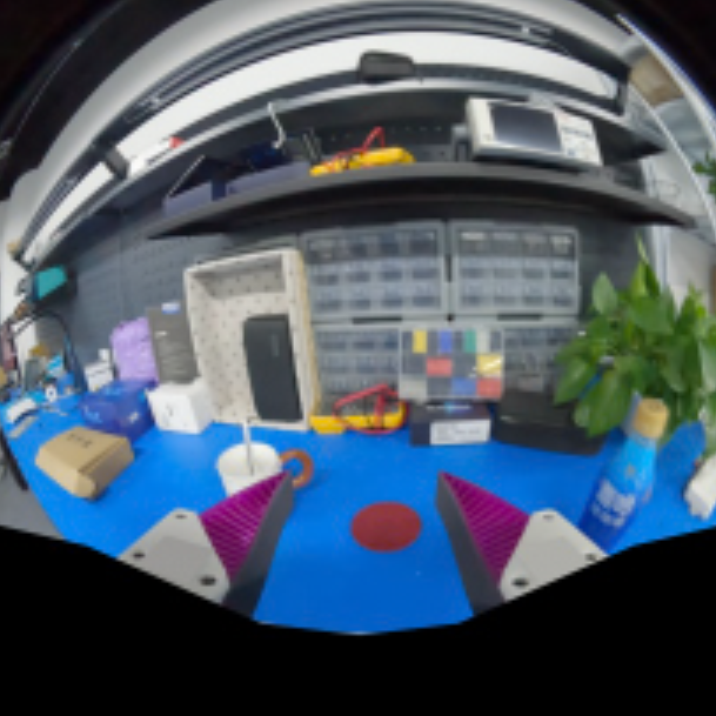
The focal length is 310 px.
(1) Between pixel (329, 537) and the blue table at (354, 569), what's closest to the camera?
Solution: the blue table at (354, 569)
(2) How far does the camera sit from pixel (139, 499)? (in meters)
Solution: 0.378 meters
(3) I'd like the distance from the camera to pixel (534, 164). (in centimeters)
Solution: 33.5 centimeters
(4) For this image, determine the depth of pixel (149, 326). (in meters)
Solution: 0.615 meters
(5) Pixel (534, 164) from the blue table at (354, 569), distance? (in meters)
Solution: 0.600 meters
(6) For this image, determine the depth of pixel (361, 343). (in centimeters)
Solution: 62.0 centimeters
